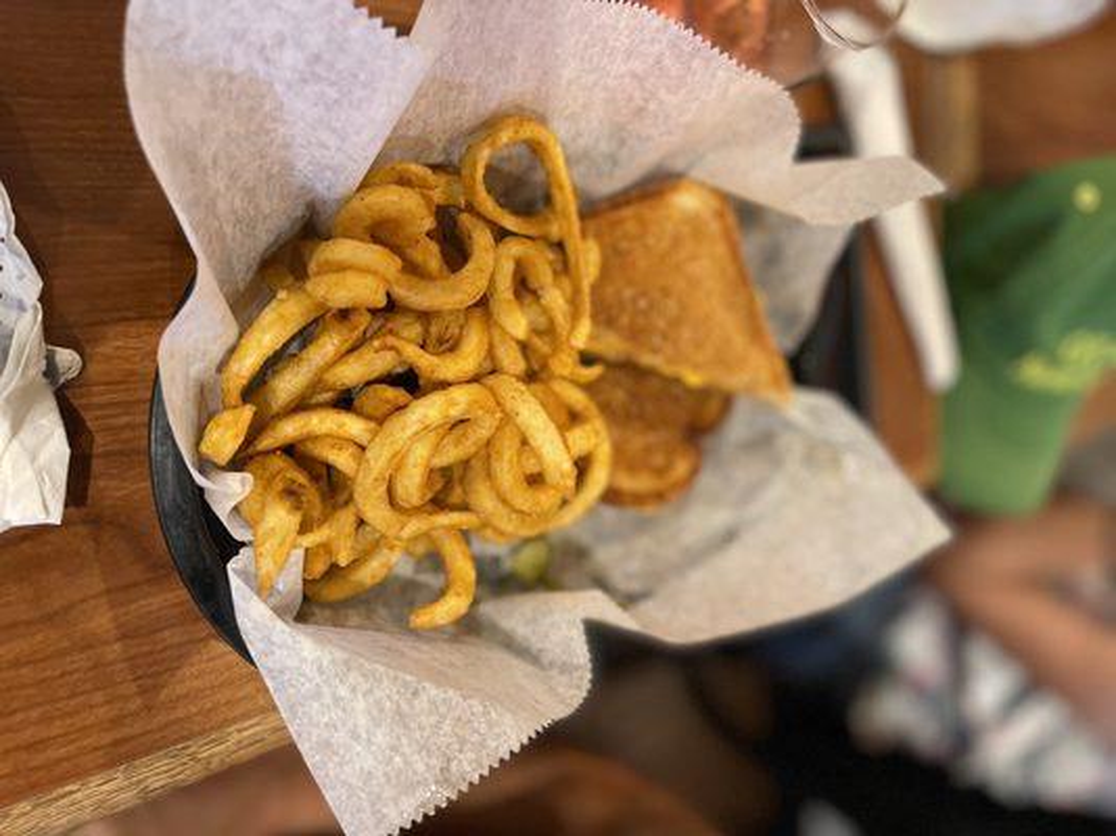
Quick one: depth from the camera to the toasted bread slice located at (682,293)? Around 26.8 inches
